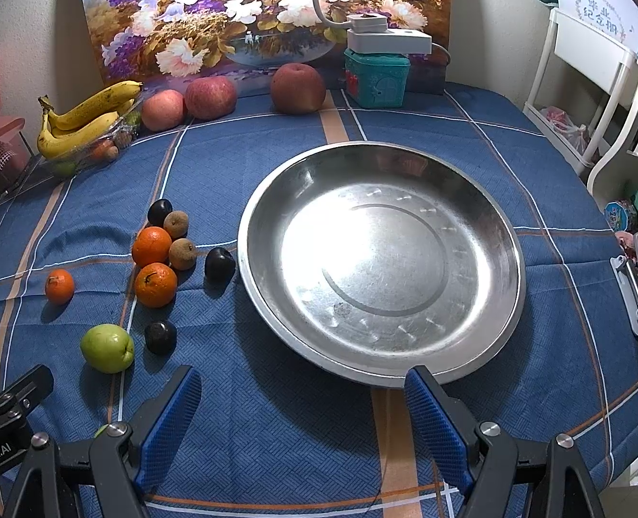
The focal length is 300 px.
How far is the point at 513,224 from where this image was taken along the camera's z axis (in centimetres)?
26.8

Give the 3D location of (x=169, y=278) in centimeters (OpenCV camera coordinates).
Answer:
(-11.8, 1.3, 21.2)

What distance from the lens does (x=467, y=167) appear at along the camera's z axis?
1.031 feet

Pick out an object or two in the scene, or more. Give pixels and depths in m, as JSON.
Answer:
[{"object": "empty steel pan", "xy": [501, 244], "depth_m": 0.226}]

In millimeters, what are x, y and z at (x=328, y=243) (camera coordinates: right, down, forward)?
(8, -14, 252)

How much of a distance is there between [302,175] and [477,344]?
0.208m

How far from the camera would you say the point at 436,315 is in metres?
0.215

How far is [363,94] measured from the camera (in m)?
0.377

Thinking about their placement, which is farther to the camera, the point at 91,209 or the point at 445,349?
the point at 91,209

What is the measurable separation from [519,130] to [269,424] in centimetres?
56.8

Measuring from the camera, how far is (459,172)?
0.262 meters

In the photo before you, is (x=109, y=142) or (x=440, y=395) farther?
(x=109, y=142)

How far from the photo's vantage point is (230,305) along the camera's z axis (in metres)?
0.219

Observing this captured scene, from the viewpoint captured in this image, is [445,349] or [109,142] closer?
[445,349]

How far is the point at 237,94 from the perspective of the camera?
0.420 metres

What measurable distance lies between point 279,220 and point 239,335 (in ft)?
0.343

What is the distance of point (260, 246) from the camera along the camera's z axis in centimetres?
22.6

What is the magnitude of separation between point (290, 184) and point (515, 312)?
0.218 metres
